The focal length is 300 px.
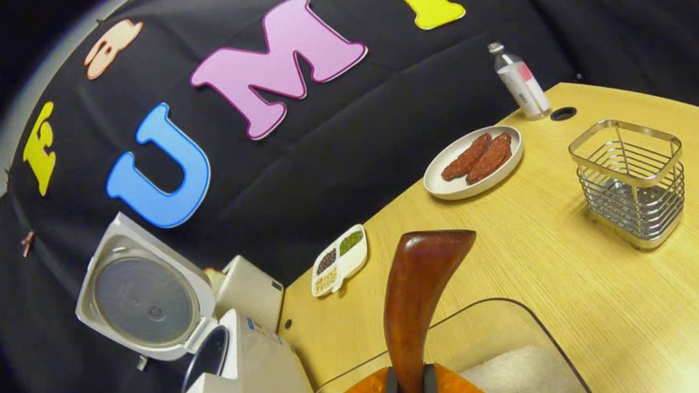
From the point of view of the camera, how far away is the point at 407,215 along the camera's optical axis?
0.54 metres

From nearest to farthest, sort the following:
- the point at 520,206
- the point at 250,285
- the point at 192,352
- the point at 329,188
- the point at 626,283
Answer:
the point at 626,283 < the point at 520,206 < the point at 192,352 < the point at 250,285 < the point at 329,188

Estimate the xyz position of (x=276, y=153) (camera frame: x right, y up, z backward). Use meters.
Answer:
(-0.183, 0.124, -0.694)

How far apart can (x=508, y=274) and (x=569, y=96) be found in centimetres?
47.7

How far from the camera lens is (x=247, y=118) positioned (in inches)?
25.94

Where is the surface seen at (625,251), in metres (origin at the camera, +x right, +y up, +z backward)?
(0.252, -0.046, -0.171)

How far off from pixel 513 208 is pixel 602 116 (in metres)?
0.27

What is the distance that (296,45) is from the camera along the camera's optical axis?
1.985 ft

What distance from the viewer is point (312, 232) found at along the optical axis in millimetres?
768

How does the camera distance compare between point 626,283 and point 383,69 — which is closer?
point 626,283

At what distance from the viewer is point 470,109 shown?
684 millimetres

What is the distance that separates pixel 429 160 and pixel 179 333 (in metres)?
0.72

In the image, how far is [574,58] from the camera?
609 millimetres

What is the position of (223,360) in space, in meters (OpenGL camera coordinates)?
(-0.165, -0.208, -0.269)

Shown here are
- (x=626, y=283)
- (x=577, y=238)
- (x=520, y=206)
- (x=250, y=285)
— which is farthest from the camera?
(x=250, y=285)

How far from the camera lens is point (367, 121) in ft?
2.25

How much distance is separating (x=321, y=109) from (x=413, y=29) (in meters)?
0.33

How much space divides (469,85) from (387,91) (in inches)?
8.55

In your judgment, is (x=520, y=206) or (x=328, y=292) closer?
(x=520, y=206)

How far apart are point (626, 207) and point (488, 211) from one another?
0.22m

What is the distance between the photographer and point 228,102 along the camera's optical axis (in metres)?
0.64

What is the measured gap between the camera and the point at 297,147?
694 millimetres

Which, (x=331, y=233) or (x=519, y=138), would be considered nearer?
(x=519, y=138)
